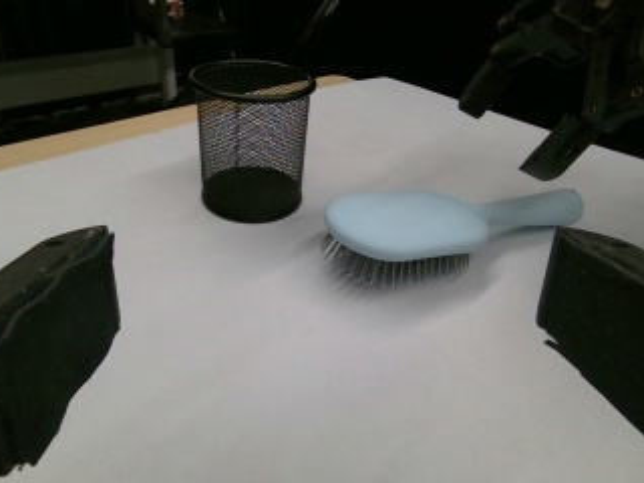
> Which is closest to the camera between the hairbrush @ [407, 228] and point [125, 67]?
The hairbrush @ [407, 228].
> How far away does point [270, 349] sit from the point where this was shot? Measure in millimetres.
Around 242 mm.
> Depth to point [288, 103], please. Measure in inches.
It's roughly 11.4 in from the lens.
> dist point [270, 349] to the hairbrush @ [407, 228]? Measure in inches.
roughly 4.5 in
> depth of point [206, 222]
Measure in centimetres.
The camera is 33.2 cm from point [206, 222].
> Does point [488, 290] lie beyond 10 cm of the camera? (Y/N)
Y.
